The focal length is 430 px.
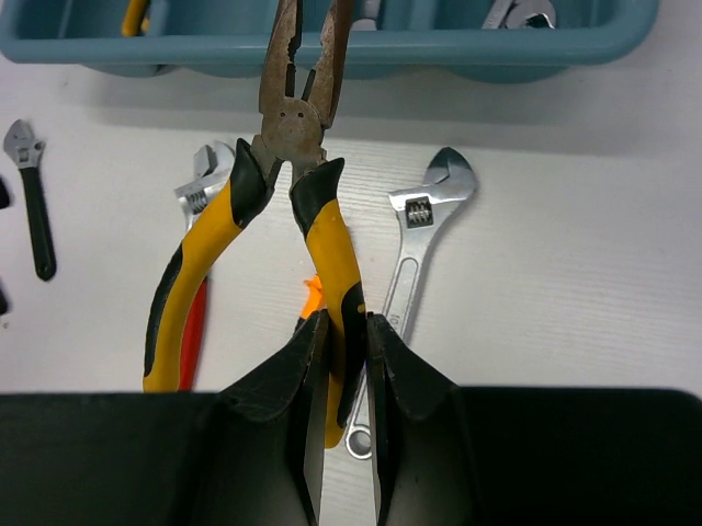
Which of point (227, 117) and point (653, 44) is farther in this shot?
point (227, 117)

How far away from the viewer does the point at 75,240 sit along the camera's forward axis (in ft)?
1.46

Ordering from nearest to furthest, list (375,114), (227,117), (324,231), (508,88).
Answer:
(324,231) < (508,88) < (375,114) < (227,117)

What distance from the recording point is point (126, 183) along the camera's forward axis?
434mm

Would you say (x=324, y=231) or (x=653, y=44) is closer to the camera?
(x=324, y=231)

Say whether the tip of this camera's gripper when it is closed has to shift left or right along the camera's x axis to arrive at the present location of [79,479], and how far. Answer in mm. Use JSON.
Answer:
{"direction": "left", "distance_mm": 18}

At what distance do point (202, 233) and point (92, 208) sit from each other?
14.82 inches

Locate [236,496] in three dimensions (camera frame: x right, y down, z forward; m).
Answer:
(-0.012, 0.026, 0.048)

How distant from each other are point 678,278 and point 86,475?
34.7 cm

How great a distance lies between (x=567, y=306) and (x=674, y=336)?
0.07m

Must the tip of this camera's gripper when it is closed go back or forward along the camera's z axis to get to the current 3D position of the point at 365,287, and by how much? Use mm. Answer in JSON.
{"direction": "forward", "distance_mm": 196}

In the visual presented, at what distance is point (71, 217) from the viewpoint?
450 mm

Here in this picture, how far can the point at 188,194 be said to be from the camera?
15.47 inches

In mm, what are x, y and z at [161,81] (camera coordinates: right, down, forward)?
(-189, -183, 437)

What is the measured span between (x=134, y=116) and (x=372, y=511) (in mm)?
430

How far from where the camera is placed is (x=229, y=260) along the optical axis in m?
0.39

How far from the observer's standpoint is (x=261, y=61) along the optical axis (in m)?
0.30

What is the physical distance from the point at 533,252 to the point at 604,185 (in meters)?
0.07

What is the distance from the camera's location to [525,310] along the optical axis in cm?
30.7

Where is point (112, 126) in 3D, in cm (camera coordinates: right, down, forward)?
(-24.6, -14.2, 45.0)

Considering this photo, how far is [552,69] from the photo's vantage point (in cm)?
29.4

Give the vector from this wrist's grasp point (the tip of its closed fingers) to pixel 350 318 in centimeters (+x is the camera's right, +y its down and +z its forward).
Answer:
(0.1, -0.3, -1.4)

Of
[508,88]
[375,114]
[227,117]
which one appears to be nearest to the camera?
[508,88]

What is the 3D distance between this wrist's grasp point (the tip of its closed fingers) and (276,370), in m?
0.06

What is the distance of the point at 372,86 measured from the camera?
0.37 metres

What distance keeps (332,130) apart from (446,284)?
0.16 metres
